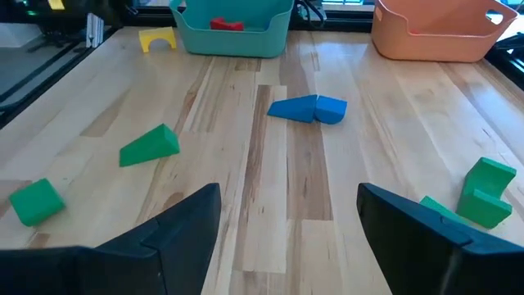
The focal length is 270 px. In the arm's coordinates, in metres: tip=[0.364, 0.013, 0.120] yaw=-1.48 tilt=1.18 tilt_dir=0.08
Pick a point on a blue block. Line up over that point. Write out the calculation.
Blue block: pixel (307, 108)
Where the gripper would land: below the image
Error right in the image ≈ 0.041 m
Error up in the image ≈ 0.215 m
Image right, in the arm's axes = (cos(yaw), sin(yaw)) = (cos(-1.48), sin(-1.48)) = (0.091, -0.996)
Image up, in the arm's axes = (-sin(yaw), cos(yaw)) = (0.996, 0.091)
Move = error right × image right + error up × image up = 0.041 × (0.091, -0.996) + 0.215 × (0.996, 0.091) = (0.218, -0.021) m
Target = tip + move = (0.364, 0.013) + (0.218, -0.021) = (0.582, -0.008) m
Distance to move = √(0.218² + (-0.021)²) = 0.219 m
Lined up to begin with (within 0.02 m)? 0.219 ≥ 0.02, so no
